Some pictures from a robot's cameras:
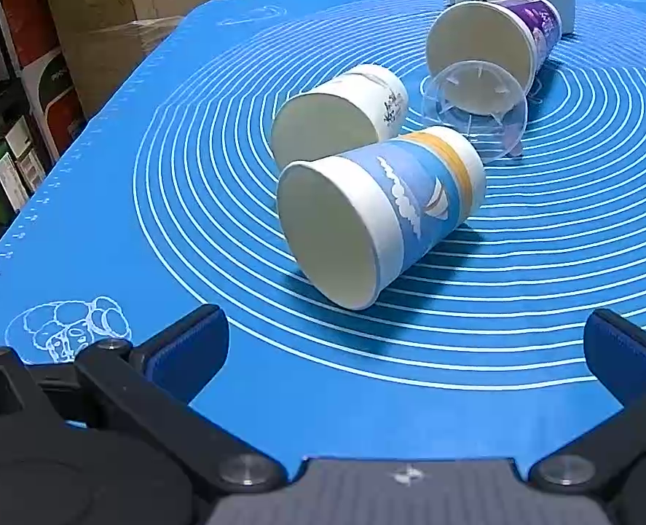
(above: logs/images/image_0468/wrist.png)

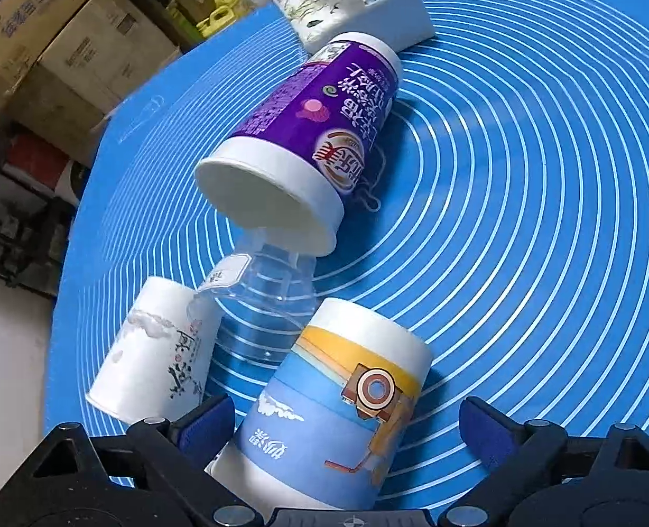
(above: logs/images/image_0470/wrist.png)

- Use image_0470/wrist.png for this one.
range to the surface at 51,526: 41 mm
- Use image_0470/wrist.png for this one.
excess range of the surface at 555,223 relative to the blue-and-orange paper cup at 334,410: 52 mm
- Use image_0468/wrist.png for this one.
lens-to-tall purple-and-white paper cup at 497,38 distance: 316 mm
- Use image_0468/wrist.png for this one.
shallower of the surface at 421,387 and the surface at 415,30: the surface at 421,387
